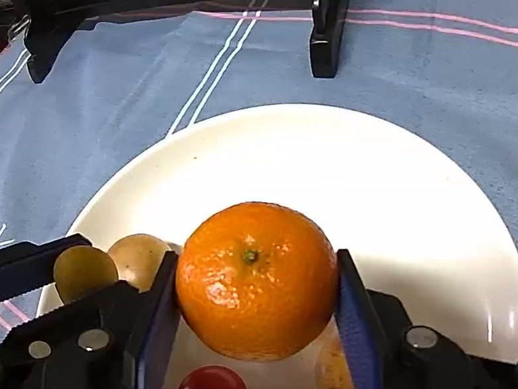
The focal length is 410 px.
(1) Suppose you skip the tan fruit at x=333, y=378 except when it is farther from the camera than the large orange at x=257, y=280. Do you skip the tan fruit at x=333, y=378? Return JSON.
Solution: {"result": "no"}
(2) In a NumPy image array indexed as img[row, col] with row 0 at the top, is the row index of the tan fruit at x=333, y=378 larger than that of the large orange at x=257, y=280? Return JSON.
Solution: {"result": "yes"}
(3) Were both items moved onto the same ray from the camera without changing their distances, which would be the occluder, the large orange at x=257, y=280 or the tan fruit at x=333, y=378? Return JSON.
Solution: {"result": "the large orange"}
